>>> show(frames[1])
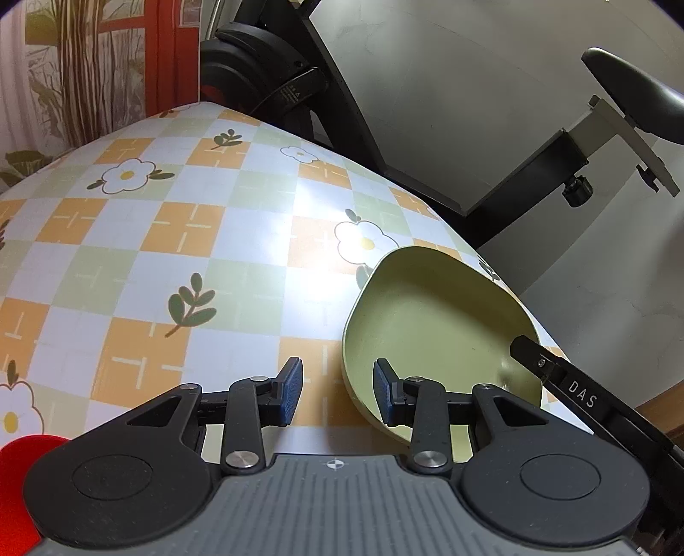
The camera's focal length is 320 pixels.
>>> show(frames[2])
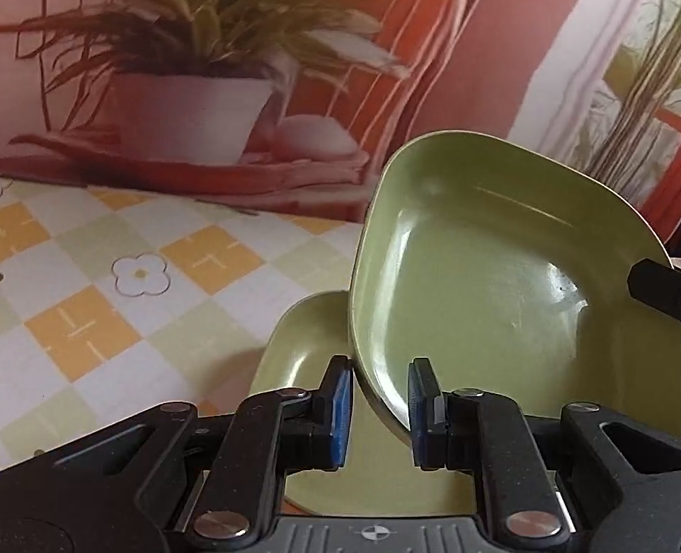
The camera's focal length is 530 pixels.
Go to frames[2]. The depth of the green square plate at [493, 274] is 0.21 metres.
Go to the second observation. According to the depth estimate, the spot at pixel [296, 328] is 0.30 metres from the camera.
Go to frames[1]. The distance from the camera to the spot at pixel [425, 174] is 0.79 metres.
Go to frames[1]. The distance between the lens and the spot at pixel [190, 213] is 0.23 metres.
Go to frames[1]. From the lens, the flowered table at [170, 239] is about 0.21 metres away.
